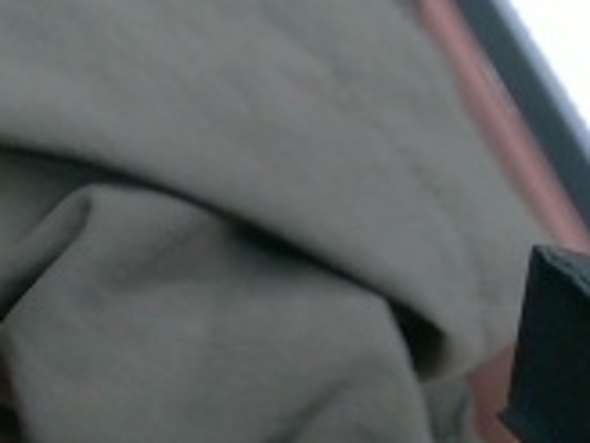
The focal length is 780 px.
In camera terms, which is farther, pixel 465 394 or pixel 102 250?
pixel 465 394

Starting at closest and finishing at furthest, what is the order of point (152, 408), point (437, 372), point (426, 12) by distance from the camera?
1. point (152, 408)
2. point (437, 372)
3. point (426, 12)

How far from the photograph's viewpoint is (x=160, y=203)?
0.404 feet

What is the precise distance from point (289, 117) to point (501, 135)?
0.075 meters

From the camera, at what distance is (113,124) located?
0.124 meters

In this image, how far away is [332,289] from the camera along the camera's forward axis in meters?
0.133

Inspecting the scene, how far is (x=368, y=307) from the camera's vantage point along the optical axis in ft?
0.438

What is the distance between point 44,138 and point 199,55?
0.103 feet

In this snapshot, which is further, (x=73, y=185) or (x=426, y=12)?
(x=426, y=12)

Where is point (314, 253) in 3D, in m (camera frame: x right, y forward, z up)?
(0.003, 0.131, -0.005)

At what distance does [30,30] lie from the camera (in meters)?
0.134

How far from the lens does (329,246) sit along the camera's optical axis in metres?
0.131

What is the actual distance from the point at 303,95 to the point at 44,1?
0.049 m

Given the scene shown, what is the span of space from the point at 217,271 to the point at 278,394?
22mm

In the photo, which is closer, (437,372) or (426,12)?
(437,372)

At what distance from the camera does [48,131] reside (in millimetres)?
123

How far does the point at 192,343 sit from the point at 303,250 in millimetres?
24

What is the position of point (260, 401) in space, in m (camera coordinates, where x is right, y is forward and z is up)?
(-0.006, 0.121, -0.028)

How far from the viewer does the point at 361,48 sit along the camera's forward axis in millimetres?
148

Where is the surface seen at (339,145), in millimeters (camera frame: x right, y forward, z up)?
(7, 138, 13)

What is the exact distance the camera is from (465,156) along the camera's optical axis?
154 millimetres

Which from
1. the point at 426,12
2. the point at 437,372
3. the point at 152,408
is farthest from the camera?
the point at 426,12
